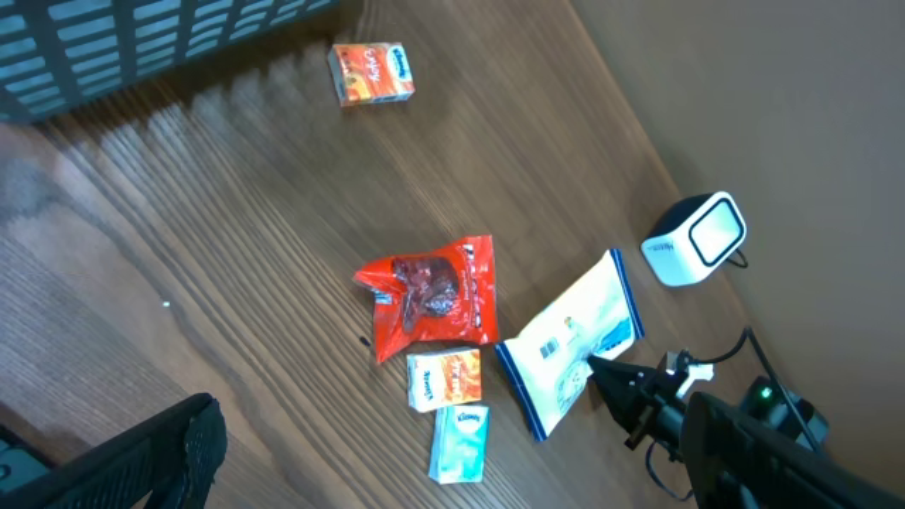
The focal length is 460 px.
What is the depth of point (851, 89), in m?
0.517
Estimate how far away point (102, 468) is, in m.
0.065
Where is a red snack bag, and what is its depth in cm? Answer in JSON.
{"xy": [434, 287], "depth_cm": 42.6}
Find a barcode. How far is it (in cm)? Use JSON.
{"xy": [552, 345], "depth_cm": 53.3}
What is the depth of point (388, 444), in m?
0.438
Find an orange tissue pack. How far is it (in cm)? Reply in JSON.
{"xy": [369, 65], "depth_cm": 43.6}
